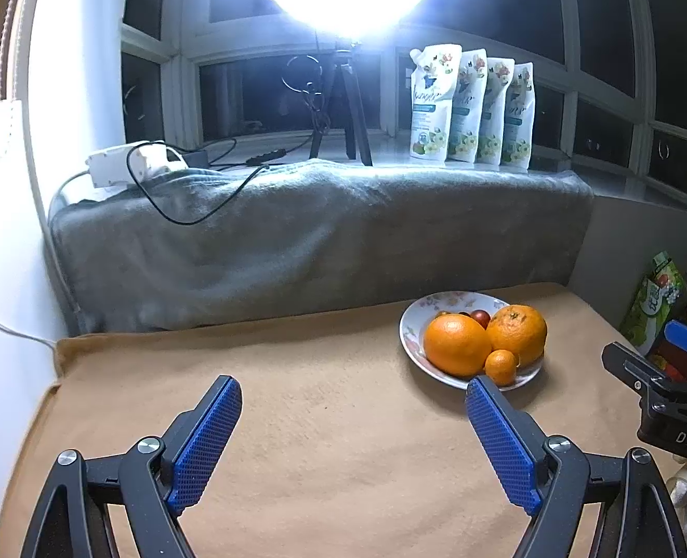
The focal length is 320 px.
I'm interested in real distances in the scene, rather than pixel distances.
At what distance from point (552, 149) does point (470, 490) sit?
1.482 metres

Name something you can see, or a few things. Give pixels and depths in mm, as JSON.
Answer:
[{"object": "flowered plate", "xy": [415, 318], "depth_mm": 389}]

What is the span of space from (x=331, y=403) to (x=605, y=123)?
1850 millimetres

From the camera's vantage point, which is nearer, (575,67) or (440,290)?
(440,290)

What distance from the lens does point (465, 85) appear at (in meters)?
0.488

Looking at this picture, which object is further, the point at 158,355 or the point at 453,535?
the point at 158,355

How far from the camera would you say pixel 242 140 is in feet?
3.304

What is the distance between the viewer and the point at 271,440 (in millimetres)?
267

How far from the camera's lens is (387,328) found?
403 mm

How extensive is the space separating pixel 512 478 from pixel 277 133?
116.0cm

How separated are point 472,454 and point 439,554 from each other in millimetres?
101

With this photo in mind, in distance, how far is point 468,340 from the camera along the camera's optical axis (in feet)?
0.978

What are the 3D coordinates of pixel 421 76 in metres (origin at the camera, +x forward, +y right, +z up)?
(0.497, 0.141, 0.380)

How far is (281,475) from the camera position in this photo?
0.770ft

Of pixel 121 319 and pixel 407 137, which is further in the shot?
pixel 407 137

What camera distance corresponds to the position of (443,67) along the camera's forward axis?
0.447 metres

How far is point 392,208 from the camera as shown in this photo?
362 millimetres

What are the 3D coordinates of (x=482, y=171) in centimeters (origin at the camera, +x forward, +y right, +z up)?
(39.2, 18.9, 14.9)
